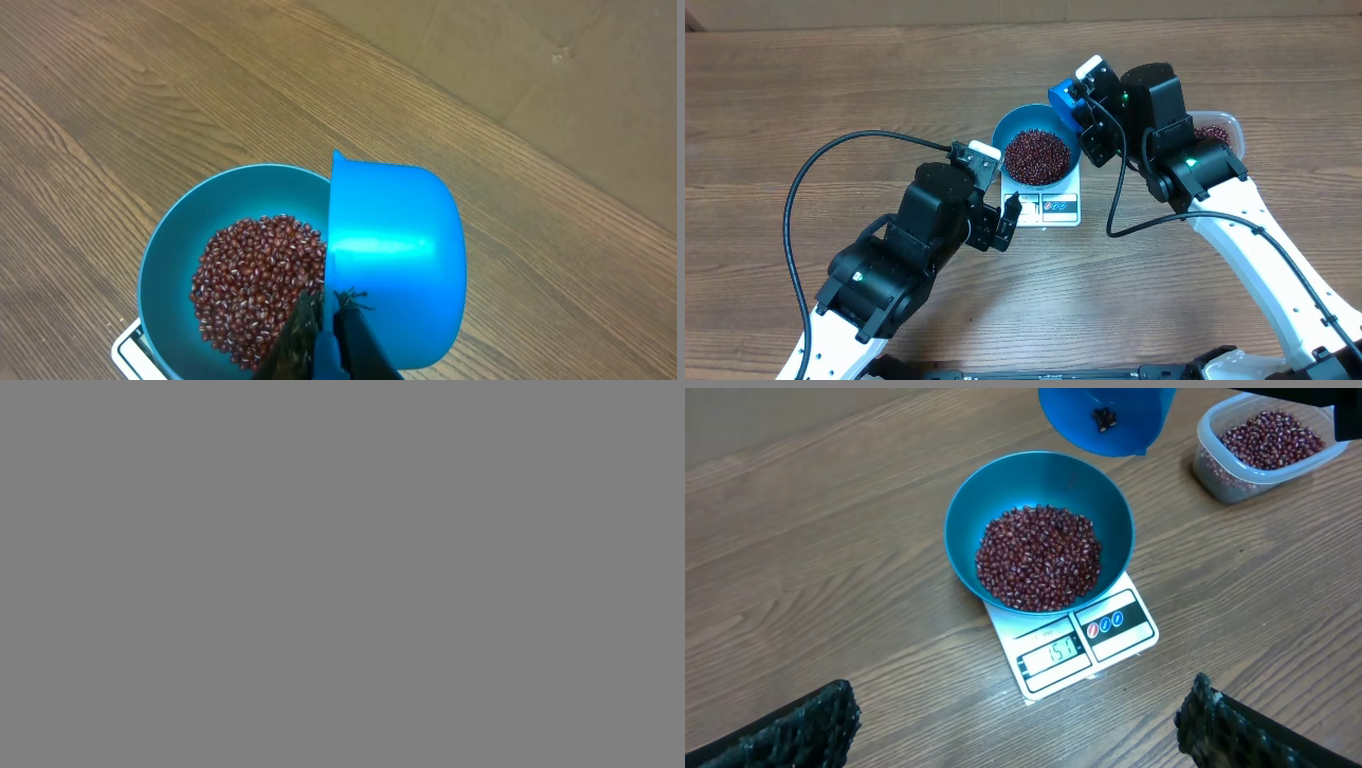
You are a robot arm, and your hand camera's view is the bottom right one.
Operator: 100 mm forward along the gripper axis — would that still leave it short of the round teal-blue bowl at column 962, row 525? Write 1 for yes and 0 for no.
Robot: 1
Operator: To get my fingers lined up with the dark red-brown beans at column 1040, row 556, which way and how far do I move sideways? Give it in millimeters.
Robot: right: 15
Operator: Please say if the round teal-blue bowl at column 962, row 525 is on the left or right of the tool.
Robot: left
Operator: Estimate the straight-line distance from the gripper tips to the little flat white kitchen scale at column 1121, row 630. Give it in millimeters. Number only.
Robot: 274
